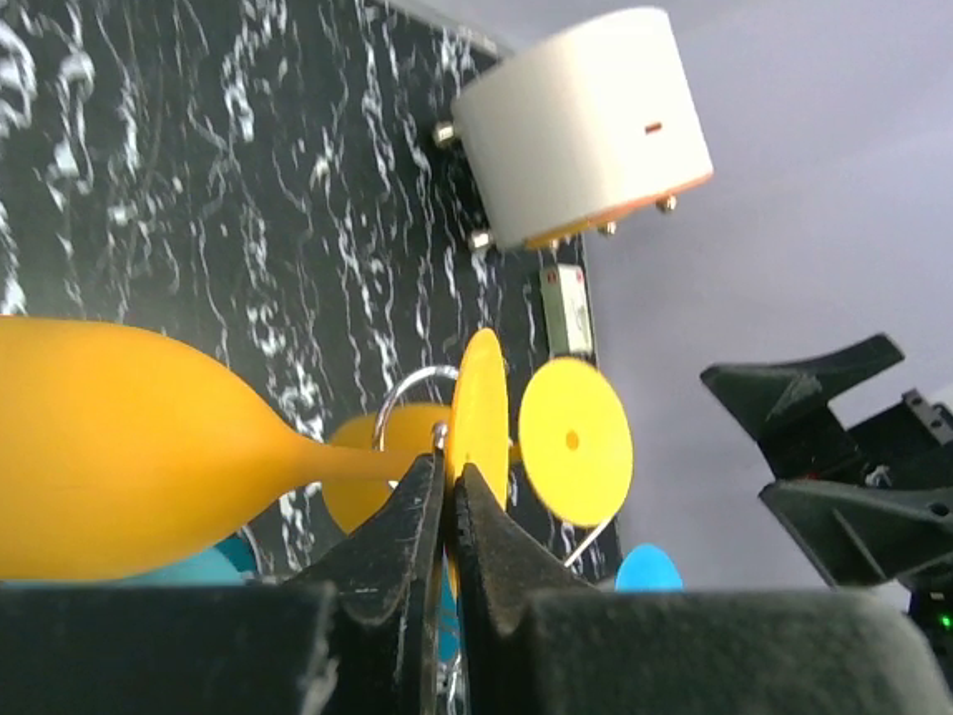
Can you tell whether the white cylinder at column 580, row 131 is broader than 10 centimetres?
Yes.
